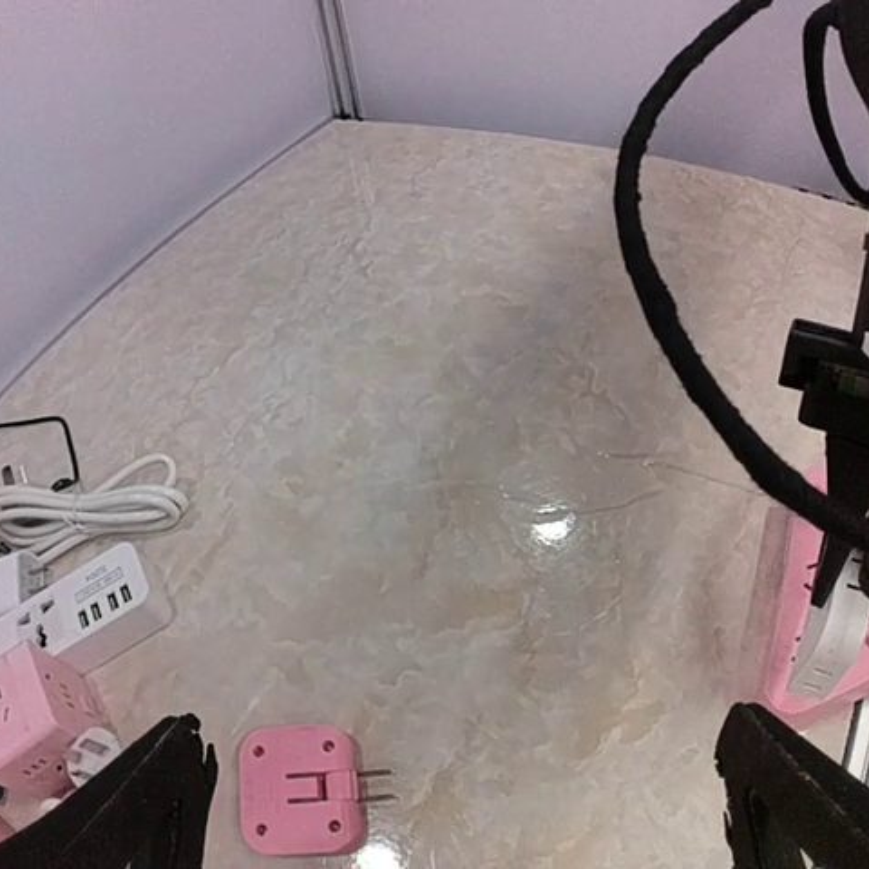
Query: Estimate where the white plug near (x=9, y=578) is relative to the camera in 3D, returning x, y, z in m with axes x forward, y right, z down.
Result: (0.332, -0.282, 0.091)
